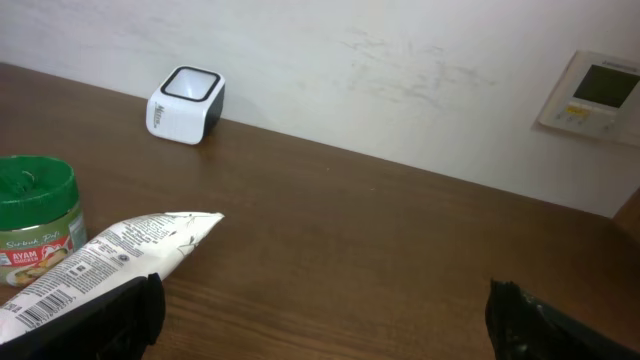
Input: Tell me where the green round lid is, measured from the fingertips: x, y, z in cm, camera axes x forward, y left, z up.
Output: (13.8, 20.2, 2.8)
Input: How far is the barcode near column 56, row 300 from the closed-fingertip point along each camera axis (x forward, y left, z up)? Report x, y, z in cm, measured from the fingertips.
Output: (10.8, 16.5, -4.2)
